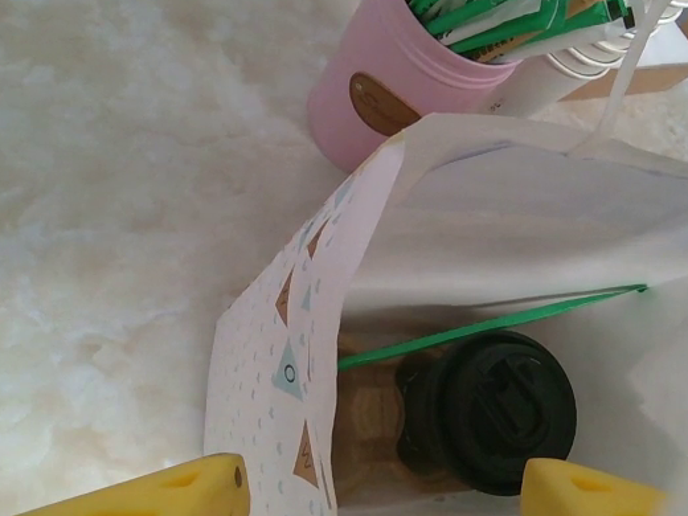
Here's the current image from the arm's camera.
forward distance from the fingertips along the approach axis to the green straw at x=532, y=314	19 cm.
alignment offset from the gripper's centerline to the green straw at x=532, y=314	Right: 8 cm, down: 7 cm.
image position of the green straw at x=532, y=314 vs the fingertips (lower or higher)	Higher.
